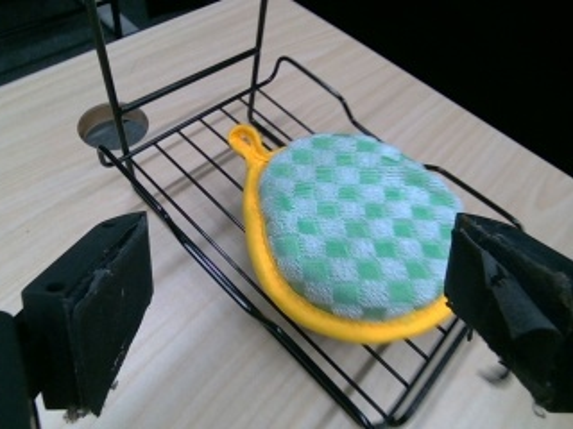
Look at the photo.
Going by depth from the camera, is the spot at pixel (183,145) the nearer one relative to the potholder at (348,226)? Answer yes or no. No
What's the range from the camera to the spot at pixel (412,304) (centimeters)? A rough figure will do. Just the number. 17
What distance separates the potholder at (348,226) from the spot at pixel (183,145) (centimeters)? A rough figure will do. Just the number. 15
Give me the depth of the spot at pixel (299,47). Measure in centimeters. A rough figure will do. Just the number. 37
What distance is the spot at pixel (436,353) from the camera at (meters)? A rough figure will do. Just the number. 0.23
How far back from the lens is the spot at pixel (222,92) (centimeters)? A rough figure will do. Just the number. 32
